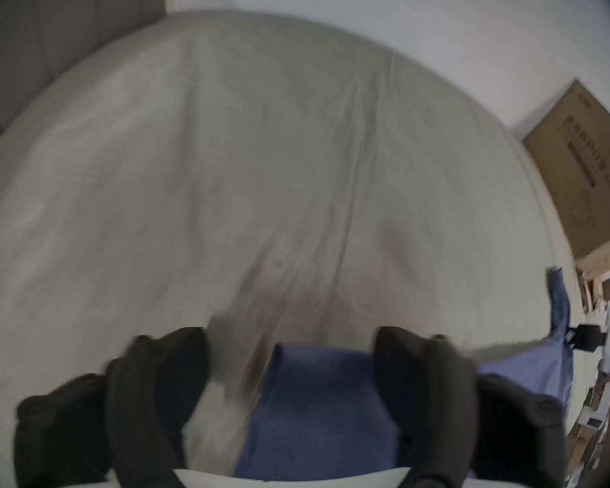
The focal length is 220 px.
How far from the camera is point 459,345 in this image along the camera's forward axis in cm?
14.9

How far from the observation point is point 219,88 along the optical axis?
0.648ft

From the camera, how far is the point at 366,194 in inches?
7.13

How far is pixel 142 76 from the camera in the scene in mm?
185

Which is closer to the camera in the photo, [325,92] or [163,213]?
[163,213]

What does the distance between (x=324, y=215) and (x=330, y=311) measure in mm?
68

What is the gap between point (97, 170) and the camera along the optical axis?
0.12 m

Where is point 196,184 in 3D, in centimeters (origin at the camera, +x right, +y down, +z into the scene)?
(-7.7, -4.3, 14.4)

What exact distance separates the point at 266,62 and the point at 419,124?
0.24 meters

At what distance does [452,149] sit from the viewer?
27.1 centimetres

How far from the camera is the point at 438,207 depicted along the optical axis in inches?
7.99

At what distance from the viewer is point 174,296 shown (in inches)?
4.45

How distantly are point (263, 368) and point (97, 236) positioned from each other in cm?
14.0

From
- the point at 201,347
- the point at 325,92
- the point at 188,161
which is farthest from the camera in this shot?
the point at 325,92

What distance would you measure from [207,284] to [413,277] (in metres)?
0.15

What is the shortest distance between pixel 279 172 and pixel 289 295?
9.3 cm

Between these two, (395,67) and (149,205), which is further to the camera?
(395,67)

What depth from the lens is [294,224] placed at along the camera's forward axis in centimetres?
15.2

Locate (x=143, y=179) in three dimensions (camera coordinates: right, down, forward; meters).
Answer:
(-0.121, -0.048, 0.135)

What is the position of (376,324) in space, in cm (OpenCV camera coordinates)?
(4.7, 5.3, 13.9)

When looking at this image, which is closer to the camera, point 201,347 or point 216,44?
point 201,347

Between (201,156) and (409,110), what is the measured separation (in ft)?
1.01

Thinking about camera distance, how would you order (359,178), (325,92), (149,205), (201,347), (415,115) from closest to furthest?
1. (201,347)
2. (149,205)
3. (359,178)
4. (325,92)
5. (415,115)
